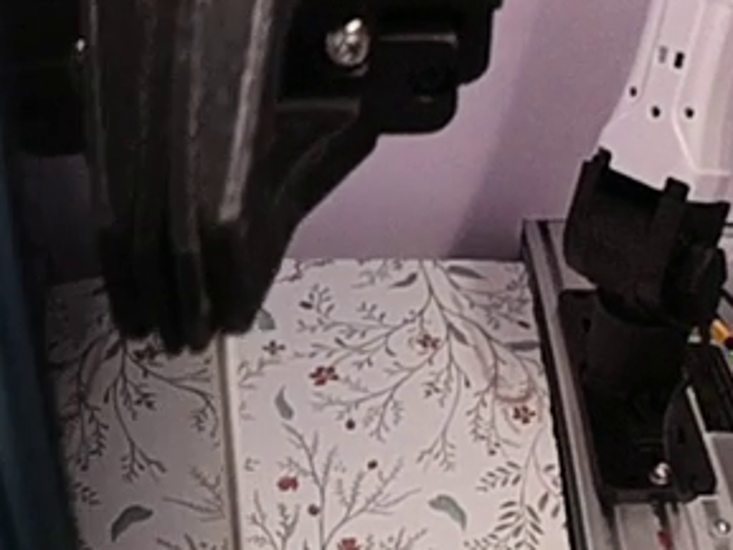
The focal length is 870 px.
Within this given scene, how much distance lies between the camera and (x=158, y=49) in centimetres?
7.9

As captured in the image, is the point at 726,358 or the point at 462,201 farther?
the point at 462,201

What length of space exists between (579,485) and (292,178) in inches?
15.62

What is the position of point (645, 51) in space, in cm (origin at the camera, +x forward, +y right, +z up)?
(42.8, 14.7, 11.7)

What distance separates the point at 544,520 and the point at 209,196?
40.6 centimetres

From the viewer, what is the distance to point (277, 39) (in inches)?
3.34

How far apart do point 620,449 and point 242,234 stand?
43.5cm

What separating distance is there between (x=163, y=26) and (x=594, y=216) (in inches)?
15.88

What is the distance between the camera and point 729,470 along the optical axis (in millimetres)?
464

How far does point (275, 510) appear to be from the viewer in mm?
451

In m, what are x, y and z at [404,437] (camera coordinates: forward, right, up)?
(0.499, 0.023, -0.094)

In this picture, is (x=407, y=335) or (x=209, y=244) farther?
(x=407, y=335)

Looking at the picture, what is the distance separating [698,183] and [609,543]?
190 millimetres

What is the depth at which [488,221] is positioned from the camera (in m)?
0.73

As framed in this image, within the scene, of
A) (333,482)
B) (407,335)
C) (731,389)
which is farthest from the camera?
(407,335)

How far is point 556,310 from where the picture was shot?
1.989 feet

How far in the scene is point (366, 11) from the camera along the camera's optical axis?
13.5cm

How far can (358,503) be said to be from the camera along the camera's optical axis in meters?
0.46

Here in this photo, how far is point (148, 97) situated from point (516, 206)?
2.160 ft

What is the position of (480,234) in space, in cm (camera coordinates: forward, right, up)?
(73.2, 9.7, 3.5)

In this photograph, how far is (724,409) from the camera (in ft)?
1.66

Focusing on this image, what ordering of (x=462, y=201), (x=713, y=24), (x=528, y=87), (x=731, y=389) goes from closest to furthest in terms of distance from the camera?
(x=713, y=24) < (x=731, y=389) < (x=528, y=87) < (x=462, y=201)

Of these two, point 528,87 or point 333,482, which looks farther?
point 528,87
